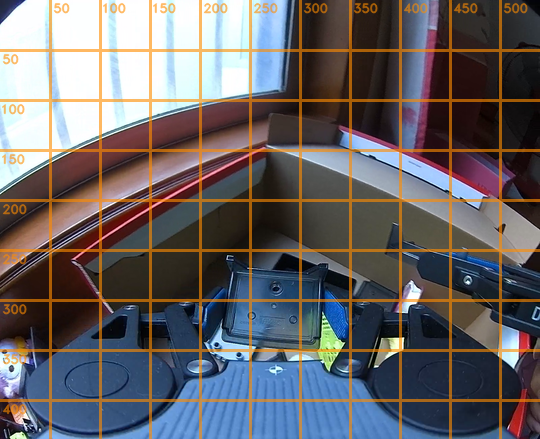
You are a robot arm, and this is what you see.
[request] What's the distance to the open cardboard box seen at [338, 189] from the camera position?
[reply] 10.8 in
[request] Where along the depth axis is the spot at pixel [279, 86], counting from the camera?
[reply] 17.8 in
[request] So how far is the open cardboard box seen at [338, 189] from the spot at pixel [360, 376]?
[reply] 9.5 in
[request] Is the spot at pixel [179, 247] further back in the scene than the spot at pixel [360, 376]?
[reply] Yep
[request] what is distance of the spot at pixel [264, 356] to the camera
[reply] 8.7 in
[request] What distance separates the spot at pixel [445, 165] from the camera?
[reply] 21.4 in
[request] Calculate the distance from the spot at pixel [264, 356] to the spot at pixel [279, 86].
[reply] 18.7 in
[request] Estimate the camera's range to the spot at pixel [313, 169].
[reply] 11.0 in
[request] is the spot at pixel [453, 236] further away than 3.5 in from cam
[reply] Yep
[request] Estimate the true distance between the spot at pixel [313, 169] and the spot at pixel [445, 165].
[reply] 19.4 in
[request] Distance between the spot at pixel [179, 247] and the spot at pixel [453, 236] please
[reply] 11.0 in
